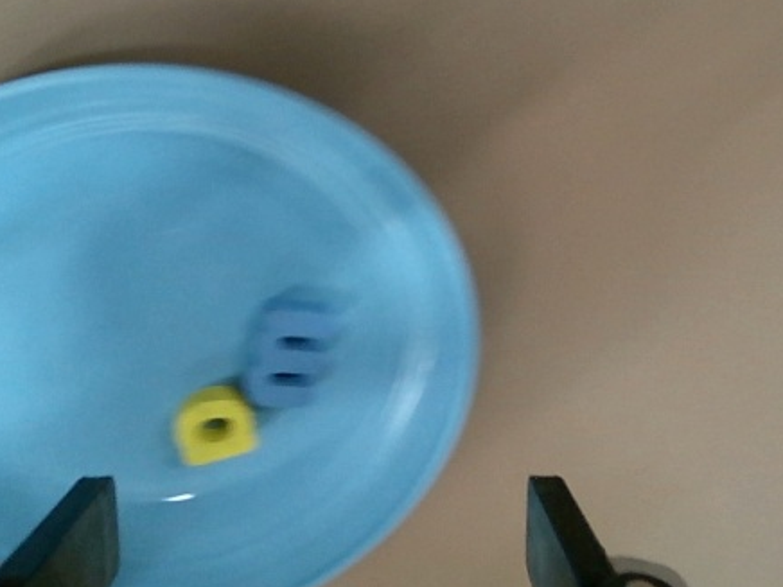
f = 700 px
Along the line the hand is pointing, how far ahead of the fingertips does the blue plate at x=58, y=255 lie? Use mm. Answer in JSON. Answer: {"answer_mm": 38}
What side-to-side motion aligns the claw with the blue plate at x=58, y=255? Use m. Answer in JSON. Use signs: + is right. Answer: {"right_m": -0.078}
